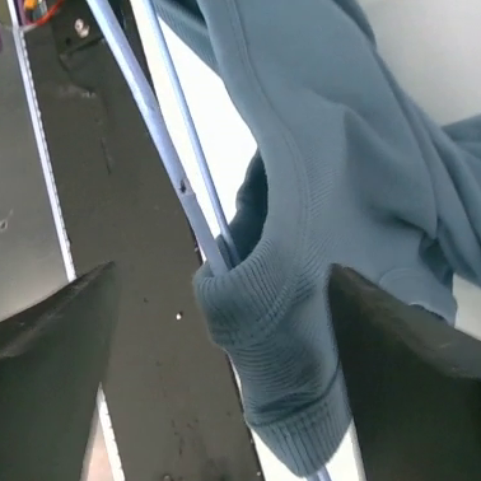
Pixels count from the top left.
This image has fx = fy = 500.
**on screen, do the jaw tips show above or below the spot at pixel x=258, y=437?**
above

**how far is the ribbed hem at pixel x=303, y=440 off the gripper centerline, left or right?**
right 2.6 cm

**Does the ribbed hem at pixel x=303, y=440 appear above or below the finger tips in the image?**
below

